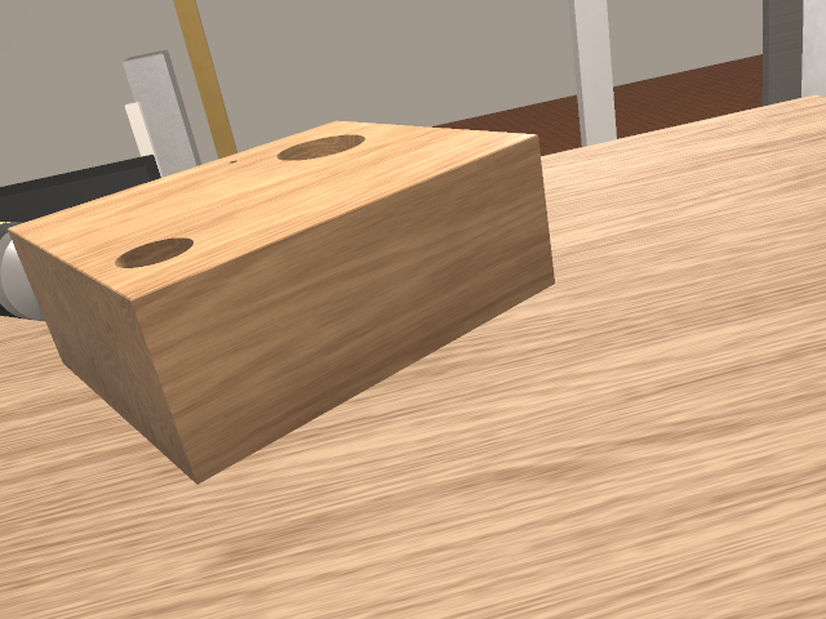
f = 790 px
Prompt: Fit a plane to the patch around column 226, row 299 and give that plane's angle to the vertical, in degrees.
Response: 0

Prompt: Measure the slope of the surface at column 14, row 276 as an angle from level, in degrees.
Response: 74

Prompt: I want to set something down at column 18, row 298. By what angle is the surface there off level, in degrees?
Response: 81

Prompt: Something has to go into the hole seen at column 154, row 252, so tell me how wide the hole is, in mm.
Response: 30

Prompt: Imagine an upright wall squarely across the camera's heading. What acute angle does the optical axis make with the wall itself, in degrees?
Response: 66

